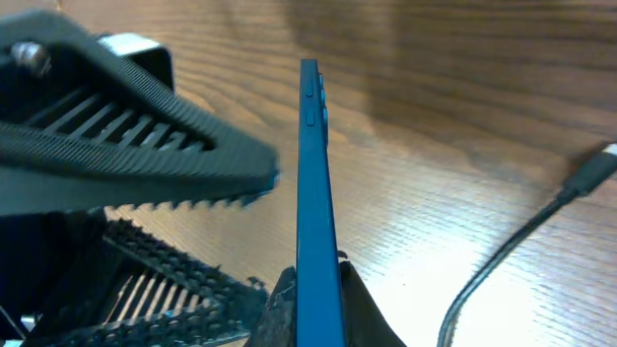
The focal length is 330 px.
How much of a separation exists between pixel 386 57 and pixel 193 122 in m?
0.174

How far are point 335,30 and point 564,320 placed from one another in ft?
0.731

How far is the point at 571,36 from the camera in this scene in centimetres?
15.8

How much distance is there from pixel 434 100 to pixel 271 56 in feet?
0.486

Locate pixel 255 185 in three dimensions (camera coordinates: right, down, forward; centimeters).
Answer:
(-1.2, 0.3, 7.3)

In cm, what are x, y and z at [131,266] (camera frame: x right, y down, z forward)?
(-7.1, 3.7, 13.2)

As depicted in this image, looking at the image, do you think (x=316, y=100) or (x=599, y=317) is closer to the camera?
(x=316, y=100)

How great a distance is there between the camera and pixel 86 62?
0.081 m

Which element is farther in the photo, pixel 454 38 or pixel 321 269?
pixel 454 38

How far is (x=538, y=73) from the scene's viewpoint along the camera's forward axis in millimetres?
167

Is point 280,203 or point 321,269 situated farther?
point 280,203

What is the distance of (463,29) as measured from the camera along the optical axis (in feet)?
0.618

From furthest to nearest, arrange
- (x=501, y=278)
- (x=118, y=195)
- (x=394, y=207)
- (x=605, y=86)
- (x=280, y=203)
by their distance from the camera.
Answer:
1. (x=280, y=203)
2. (x=394, y=207)
3. (x=501, y=278)
4. (x=605, y=86)
5. (x=118, y=195)

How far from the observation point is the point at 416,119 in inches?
8.12

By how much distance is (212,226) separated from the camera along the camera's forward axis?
339mm

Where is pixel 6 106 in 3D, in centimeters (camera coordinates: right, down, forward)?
(-6.6, -1.5, 7.1)

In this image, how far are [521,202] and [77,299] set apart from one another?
20.6cm

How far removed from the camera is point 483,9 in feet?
0.596

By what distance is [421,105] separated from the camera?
0.204 m

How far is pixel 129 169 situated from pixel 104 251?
0.300 ft

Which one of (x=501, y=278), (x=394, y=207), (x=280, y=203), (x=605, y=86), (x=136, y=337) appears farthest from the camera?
(x=280, y=203)

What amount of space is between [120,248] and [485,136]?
0.621 ft

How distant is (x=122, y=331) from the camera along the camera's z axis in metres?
0.114
